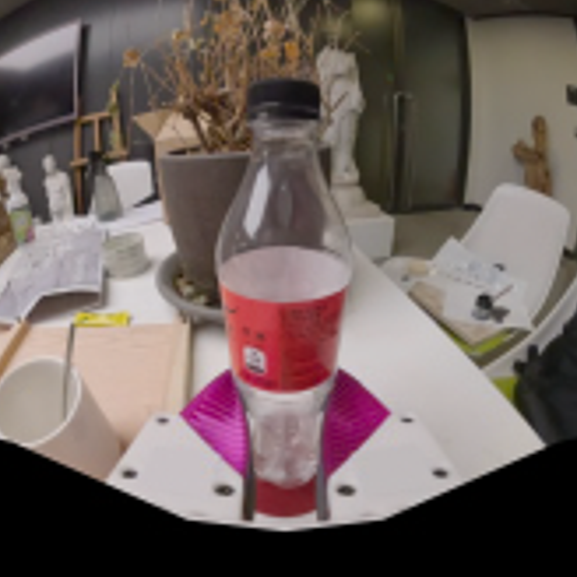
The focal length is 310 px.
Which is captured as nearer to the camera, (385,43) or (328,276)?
(328,276)

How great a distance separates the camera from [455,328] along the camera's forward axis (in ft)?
2.449

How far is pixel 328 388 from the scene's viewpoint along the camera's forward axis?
12.4 cm

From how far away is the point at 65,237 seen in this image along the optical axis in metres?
0.623

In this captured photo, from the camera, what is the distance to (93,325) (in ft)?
1.147

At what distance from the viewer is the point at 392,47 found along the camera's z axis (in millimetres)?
2131

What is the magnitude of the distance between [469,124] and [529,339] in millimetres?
3241

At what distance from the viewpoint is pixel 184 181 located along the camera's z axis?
0.295m

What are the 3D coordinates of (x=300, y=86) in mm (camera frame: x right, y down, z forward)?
(4, -66, 85)

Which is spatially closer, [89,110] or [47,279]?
[47,279]

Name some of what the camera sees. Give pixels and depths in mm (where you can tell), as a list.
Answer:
- red label (286, 318): 96 mm
- dark pot (202, 212): 306 mm
- white table (420, 381): 278 mm
- grey folded cloth (40, 286): 424 mm
- white cup (43, 406)
- tan wooden board (86, 374): 274 mm

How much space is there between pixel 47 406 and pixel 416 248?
2.521 meters

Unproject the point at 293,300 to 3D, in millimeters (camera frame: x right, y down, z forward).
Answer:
(2, 4, 94)

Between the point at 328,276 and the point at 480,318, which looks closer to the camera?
the point at 328,276

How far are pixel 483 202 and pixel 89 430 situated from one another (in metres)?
3.944

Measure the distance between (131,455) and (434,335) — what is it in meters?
0.341

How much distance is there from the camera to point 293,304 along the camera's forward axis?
0.309ft

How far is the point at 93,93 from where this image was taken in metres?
1.608
